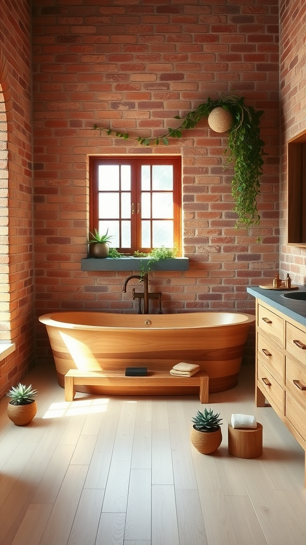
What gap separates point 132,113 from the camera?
15.9 feet

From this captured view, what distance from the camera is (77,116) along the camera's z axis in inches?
191

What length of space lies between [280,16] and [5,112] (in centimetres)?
272

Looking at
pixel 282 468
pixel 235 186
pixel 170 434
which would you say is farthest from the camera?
pixel 235 186

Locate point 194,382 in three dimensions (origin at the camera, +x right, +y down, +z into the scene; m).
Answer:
(0.32, 0.84, 3.88)

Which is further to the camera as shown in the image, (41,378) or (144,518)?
(41,378)

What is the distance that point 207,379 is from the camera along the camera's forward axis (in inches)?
152

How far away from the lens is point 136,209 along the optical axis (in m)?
5.07

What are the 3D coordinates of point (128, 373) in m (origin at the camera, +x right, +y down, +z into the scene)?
(-0.19, 0.78, 3.91)

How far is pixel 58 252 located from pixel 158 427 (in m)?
2.19

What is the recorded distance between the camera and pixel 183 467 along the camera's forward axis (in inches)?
110

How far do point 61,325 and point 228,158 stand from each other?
2.16 m

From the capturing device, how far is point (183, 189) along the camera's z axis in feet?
15.9

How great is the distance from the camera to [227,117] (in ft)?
15.0

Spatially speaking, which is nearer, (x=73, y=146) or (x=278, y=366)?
(x=278, y=366)

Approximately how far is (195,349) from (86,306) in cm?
137

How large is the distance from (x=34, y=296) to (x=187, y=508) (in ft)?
9.96

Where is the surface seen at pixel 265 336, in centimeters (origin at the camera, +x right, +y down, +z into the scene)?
(78, 44, 348)

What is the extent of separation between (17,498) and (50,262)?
109 inches

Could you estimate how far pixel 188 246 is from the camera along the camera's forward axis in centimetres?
489

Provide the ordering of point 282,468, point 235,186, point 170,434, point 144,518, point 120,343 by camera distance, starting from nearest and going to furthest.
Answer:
point 144,518
point 282,468
point 170,434
point 120,343
point 235,186

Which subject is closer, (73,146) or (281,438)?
(281,438)

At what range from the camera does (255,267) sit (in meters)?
4.90
